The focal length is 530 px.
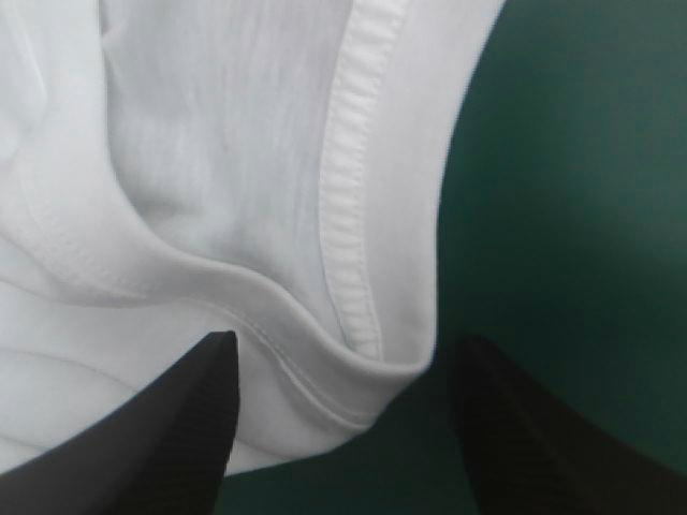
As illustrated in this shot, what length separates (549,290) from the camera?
11.2cm

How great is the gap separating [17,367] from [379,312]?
3.97 inches

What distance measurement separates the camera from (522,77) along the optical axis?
10.1cm

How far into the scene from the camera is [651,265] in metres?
0.106

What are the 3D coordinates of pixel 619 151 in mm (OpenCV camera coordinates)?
(52, -15, 101)

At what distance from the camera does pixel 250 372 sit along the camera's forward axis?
12.6 centimetres

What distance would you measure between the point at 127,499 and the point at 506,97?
90mm

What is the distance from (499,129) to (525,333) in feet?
0.147

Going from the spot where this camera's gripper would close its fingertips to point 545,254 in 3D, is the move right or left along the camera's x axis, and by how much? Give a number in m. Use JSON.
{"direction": "right", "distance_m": 0.041}

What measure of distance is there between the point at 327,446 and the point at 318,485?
0.079 ft

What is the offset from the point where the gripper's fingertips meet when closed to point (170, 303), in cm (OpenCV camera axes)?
(-4.2, -1.5, 0.3)

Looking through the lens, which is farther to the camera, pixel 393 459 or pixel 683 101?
pixel 393 459

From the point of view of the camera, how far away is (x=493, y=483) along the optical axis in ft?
0.321

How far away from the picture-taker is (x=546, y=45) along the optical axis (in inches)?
3.87

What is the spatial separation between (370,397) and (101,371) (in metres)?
0.070

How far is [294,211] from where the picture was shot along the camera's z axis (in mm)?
115

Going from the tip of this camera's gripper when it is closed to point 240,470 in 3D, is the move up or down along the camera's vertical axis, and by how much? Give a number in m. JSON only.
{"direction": "down", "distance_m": 0.031}

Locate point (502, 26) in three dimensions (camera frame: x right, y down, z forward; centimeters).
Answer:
(3.0, -3.8, 9.9)

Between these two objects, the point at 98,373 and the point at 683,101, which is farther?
the point at 98,373

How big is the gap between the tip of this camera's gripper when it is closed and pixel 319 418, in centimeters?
1.3

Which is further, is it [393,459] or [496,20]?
[393,459]

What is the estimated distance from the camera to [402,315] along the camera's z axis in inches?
4.48

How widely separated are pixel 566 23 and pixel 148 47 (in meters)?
0.083

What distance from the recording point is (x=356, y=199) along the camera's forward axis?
111 millimetres

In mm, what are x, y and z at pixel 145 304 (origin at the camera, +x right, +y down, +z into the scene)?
(-47, 17, 126)
